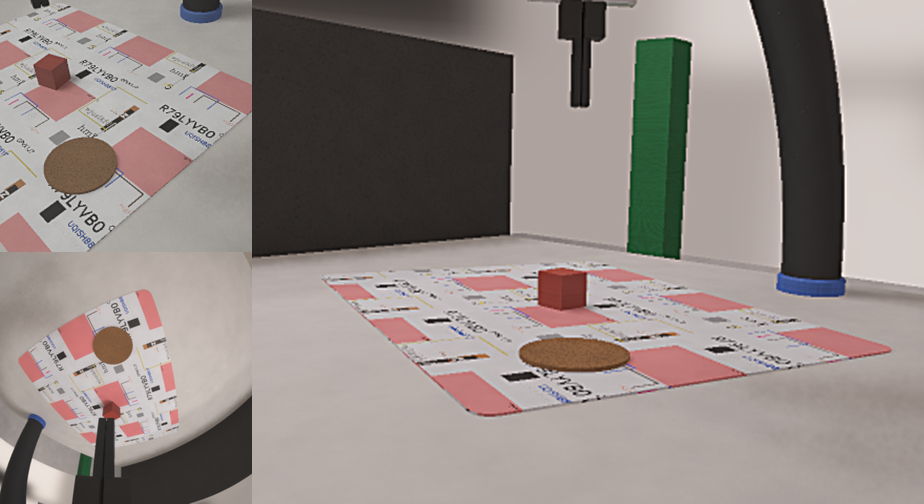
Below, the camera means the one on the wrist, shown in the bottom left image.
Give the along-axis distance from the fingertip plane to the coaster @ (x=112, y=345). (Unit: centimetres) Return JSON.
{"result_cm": 20.6}

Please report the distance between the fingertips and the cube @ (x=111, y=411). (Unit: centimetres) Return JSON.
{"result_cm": 24.5}

